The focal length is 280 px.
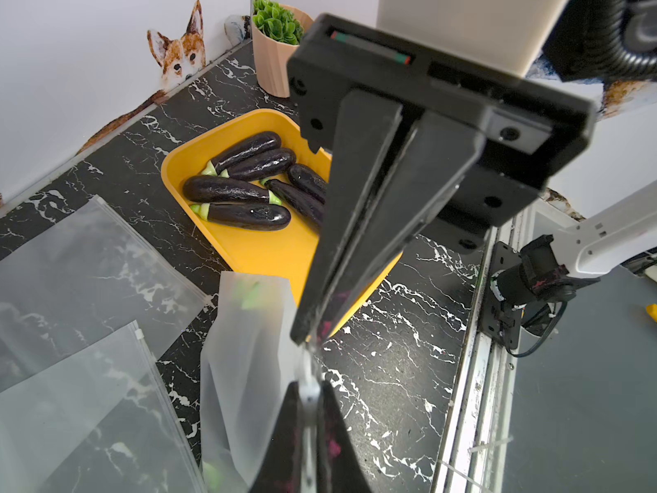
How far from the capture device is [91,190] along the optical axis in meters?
0.41

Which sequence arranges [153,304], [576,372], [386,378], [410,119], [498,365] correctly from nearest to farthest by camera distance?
1. [410,119]
2. [153,304]
3. [386,378]
4. [498,365]
5. [576,372]

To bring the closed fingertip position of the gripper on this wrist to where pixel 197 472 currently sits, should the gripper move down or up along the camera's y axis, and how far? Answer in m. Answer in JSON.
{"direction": "down", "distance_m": 0.199}

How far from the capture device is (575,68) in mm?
132

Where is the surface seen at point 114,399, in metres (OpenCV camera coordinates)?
(-0.259, 0.174, 0.320)

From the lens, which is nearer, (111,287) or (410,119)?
(410,119)

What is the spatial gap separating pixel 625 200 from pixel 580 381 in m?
0.33

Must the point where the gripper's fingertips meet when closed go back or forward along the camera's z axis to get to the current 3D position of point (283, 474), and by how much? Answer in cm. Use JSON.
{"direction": "back", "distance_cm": 3.5}

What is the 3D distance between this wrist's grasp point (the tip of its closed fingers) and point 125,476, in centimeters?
35.5

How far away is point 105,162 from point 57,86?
4.37 inches

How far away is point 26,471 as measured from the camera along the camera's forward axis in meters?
0.28

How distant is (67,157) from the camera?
433 mm

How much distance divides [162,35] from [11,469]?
623mm

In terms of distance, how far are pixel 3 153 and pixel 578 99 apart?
23.56 inches

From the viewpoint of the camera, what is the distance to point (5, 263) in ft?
1.12

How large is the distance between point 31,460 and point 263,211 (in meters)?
0.38

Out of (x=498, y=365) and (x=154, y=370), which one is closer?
(x=154, y=370)

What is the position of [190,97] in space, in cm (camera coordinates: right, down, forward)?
(-28.5, -28.7, 54.2)

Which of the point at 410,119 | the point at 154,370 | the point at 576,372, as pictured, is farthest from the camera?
the point at 576,372

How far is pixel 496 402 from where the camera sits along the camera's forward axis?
0.46 metres

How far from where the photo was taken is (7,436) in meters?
0.28

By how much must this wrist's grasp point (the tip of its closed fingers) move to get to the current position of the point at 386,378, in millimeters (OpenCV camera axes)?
(91, 136, 327)

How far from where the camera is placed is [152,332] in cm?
35.9

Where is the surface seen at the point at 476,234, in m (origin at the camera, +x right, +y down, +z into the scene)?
(0.063, -0.005, 0.123)

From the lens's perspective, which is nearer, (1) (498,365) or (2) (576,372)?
(1) (498,365)

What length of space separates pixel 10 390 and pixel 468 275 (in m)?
0.69

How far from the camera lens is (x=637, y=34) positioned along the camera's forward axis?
0.363ft
